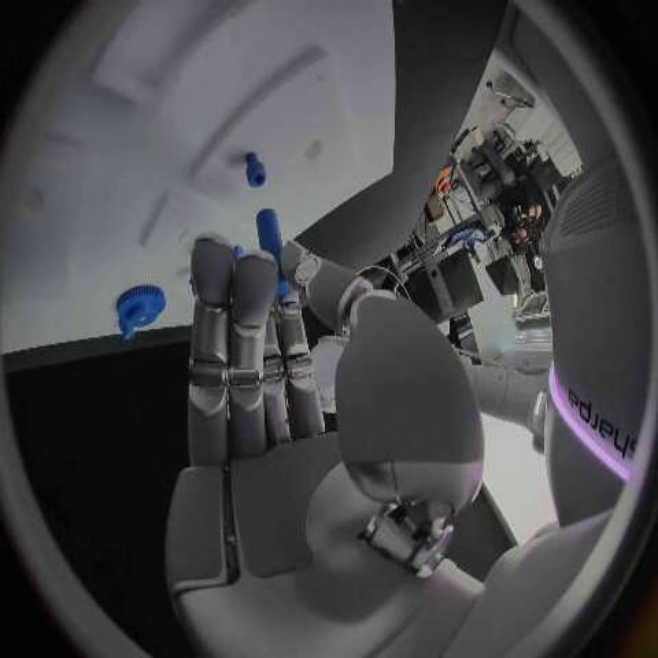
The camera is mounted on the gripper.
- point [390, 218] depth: 32.9 cm.
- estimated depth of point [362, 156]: 15.6 cm.
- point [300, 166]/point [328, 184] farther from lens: Point [328, 184].
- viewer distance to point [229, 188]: 12.0 cm.
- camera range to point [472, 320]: 243.9 cm.
